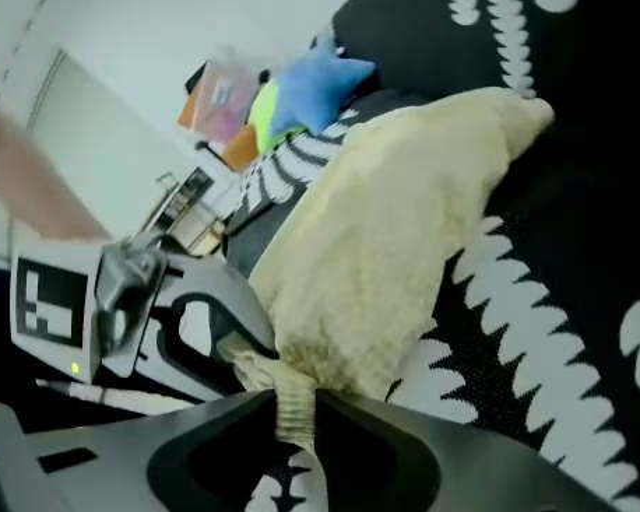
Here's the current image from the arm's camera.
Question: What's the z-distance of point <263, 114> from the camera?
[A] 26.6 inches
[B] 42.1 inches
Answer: A

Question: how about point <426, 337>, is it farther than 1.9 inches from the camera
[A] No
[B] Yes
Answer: B

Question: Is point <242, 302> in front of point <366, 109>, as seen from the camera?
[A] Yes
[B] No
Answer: A

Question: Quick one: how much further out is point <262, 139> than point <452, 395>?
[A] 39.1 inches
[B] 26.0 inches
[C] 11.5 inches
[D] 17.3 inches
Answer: B

